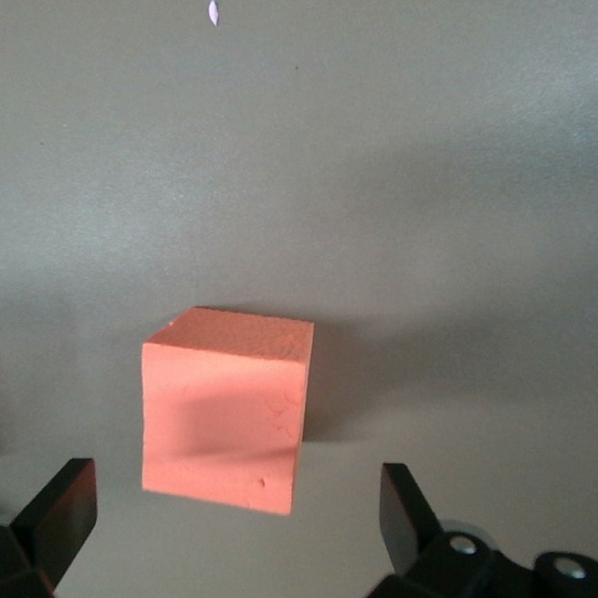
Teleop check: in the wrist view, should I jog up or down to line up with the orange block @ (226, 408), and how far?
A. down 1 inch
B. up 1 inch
B
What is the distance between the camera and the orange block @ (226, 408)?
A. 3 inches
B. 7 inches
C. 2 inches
B
